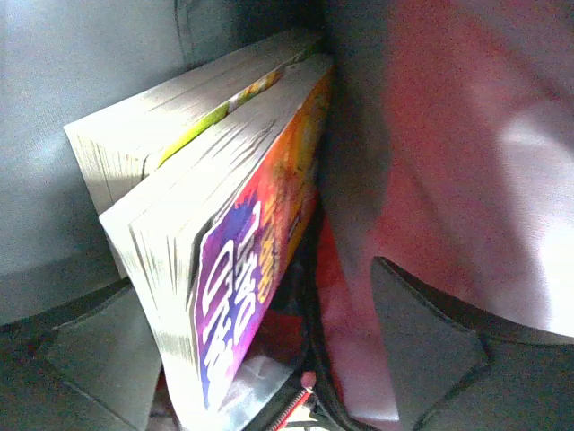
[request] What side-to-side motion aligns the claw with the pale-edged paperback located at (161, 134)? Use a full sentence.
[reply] The side offset from the fingertips to the pale-edged paperback located at (161, 134) works out to 0.034 m left.
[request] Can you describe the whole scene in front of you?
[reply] Two thick books with pale page edges lie side by side against a dark grey surface, and one has a bright purple and orange cover with white lettering. Shiny red and dark material runs along the right side, with a black cord-like strip below the books. Two dark gripper fingers reach in from the lower part of the view.
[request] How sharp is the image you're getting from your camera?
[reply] Somewhat soft and blurry
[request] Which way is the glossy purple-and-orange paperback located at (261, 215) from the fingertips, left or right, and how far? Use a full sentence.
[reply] The lateral offset of the glossy purple-and-orange paperback located at (261, 215) from the gripper fingertips is 0.004 m left.
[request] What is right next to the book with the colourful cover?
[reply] Another thick book
